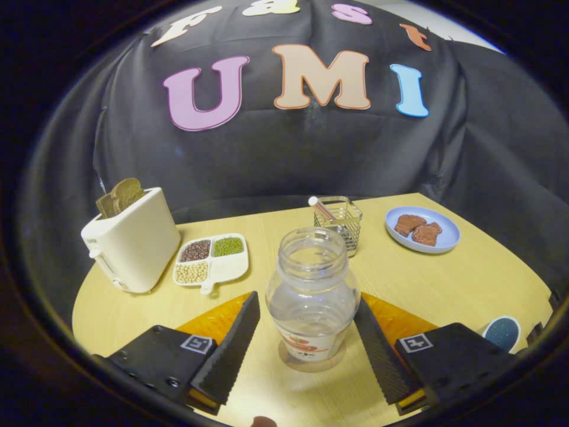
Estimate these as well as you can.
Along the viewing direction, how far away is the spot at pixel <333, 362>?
The spot at pixel <333, 362> sits about 158 mm away.
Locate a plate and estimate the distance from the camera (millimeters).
<423, 229>, 372 mm
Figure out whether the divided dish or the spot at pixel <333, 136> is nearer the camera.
It's the divided dish.
